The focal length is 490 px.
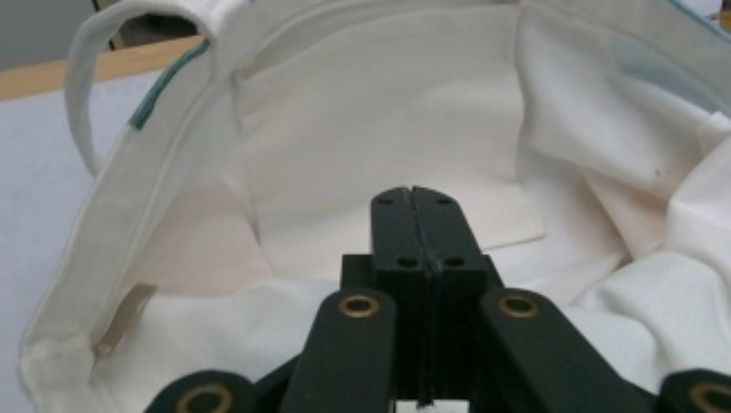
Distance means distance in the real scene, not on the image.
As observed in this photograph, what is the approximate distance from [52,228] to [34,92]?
7.45 inches

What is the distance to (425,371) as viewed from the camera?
82 mm

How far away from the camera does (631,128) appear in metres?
0.227

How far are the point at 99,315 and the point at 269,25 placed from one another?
12.7cm

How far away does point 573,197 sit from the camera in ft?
0.833

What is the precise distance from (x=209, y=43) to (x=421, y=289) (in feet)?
0.449

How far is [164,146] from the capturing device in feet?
0.571

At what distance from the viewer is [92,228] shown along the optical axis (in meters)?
0.161

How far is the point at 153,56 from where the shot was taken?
437 millimetres

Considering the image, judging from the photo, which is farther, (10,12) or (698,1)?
(10,12)

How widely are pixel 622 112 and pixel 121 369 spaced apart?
236mm

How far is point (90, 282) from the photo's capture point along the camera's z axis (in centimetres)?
16.5

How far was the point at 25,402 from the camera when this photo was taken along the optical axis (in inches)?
7.76

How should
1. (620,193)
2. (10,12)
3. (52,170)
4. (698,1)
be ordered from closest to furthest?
(620,193) < (52,170) < (698,1) < (10,12)

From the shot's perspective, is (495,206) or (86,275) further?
(495,206)

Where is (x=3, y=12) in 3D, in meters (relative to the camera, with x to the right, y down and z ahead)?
(-0.875, -0.470, 1.147)

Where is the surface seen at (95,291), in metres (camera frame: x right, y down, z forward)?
(-0.094, 0.029, 0.167)
